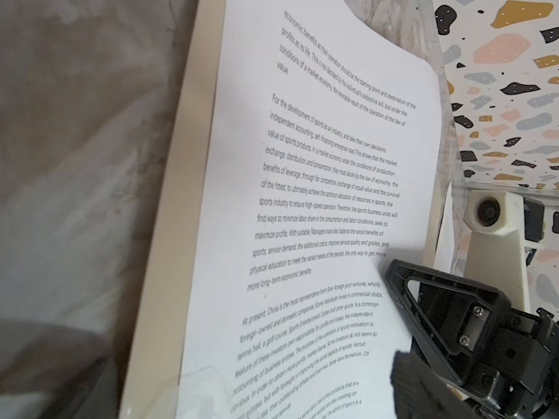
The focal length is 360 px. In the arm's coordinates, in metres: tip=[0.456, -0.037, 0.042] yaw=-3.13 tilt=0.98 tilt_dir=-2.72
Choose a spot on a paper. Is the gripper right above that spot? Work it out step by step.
Paper: at (320, 175)
Going straight down, the gripper lands at: (172, 340)
Gap right in the picture ≈ 0.095 m
Gap up in the picture ≈ 0.038 m
Picture right, in the arm's axes = (cos(yaw), sin(yaw)) = (cos(-3.13), sin(-3.13)) = (-1.000, -0.012)
Picture up, in the arm's axes = (-sin(yaw), cos(yaw)) = (0.012, -1.000)
Move = gap right * picture right + gap up * picture up = 0.095 * (-1.000, -0.012) + 0.038 * (0.012, -1.000) = (-0.095, -0.039) m
Goal = tip + move = (0.456, -0.037) + (-0.095, -0.039) = (0.361, -0.076) m
Distance to move = sqrt((-0.095)^2 + (-0.039)^2) = 0.103 m
Lined up (within 0.02 m)? 0.103 >= 0.02, so no
